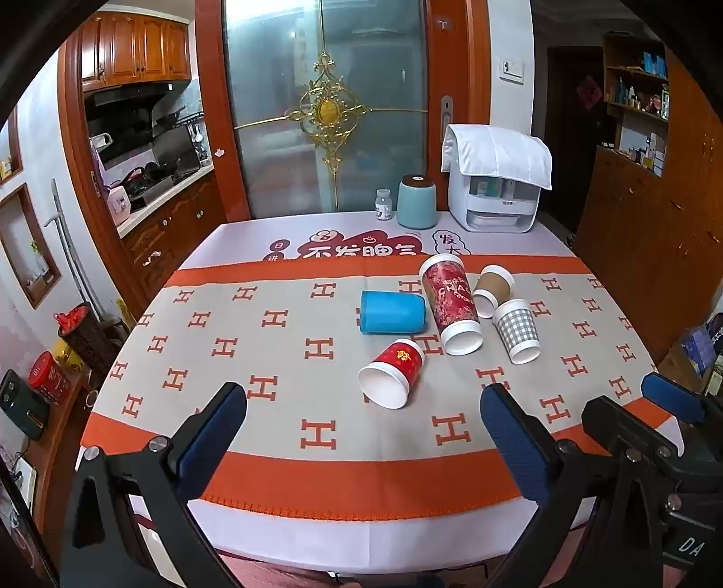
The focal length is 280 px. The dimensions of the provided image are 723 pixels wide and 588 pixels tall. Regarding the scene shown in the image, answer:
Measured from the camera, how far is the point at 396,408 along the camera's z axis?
0.360 metres

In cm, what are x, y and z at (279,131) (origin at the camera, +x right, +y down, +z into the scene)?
(-25.0, -54.9, 72.2)

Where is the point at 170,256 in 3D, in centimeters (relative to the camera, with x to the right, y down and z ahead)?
(-122.4, -32.6, 147.9)

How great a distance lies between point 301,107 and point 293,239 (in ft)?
1.387

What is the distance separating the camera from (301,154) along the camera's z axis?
0.780 meters

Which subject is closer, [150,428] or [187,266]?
[150,428]

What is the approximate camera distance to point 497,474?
0.896 feet

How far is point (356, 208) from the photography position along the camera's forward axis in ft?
3.010

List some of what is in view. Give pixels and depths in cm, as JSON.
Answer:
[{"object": "small white bottle", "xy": [383, 204], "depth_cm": 77.5}, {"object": "teal canister", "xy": [416, 201], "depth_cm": 69.9}, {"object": "checked cup", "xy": [516, 331], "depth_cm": 38.2}, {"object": "tablecloth", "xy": [280, 353], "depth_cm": 44.3}, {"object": "small red cup", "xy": [392, 374], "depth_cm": 32.5}, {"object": "white appliance", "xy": [494, 203], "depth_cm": 66.0}]

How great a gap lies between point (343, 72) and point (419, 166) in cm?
39.6

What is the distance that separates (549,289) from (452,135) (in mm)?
466

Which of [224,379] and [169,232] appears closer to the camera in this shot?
[224,379]

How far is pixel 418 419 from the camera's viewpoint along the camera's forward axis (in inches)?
13.68

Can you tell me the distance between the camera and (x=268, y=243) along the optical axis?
28.95 inches

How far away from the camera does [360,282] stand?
575 millimetres

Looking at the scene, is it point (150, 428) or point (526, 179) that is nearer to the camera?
point (150, 428)

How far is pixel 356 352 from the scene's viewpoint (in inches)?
17.30

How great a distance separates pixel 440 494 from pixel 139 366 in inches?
22.25
